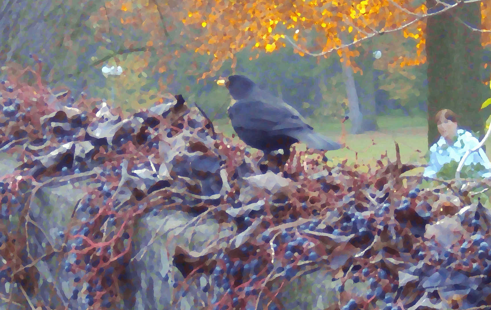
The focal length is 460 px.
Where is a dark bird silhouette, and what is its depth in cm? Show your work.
Location: (269, 120)
Opposite edges: (225, 85), (336, 149)
Span in the image = sqrt((336 - 225)^2 + (149 - 85)^2) = 128 px
Actual span ≈ 22.5 cm
Depth = focal length * actual span / span in the image = 460 * 22.5 / 128 = 80.9 cm
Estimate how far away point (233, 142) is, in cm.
81.1
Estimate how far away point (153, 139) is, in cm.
82.8
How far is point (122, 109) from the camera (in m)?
0.882
